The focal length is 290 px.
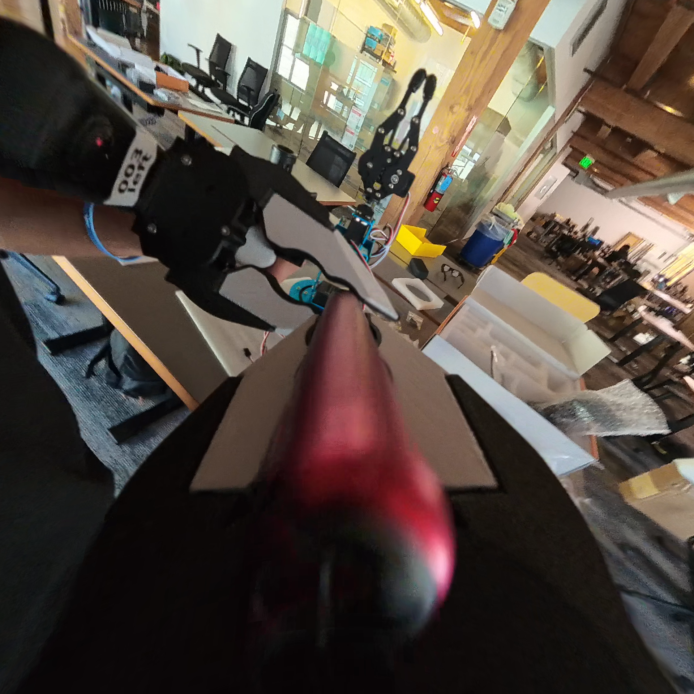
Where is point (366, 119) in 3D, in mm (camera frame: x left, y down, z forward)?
(-273, -3211, 4109)

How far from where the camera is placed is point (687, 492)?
2122mm

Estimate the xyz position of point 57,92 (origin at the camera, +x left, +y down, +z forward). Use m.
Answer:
(0.087, -0.076, 0.087)

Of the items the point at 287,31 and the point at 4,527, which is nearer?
the point at 4,527

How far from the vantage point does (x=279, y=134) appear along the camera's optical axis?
489.8cm

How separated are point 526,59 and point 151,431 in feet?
15.38

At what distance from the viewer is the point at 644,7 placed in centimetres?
359.1

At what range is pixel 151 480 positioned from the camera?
6.4cm

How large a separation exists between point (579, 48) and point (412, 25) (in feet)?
6.55

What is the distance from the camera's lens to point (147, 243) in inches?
6.70

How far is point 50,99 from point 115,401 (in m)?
1.63

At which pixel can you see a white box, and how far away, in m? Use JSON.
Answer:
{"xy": [526, 349], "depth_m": 0.723}

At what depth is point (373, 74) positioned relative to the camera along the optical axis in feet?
12.66

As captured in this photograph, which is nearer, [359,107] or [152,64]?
[152,64]

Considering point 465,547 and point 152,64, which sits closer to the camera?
point 465,547

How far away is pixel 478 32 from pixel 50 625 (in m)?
3.22

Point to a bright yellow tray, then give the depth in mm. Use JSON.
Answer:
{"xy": [416, 240], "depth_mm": 1819}

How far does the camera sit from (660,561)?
80.45 inches

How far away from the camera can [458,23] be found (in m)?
3.27
